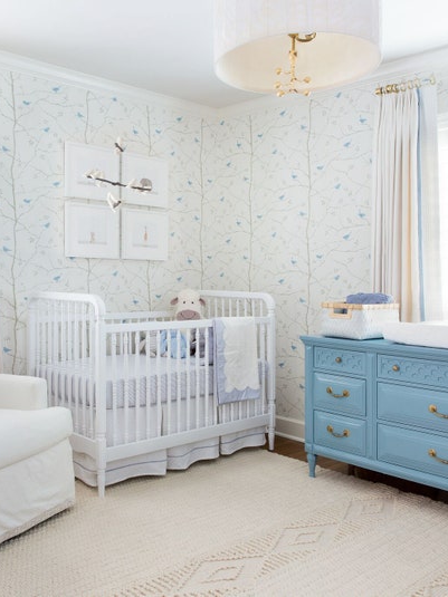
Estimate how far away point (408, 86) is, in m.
3.410
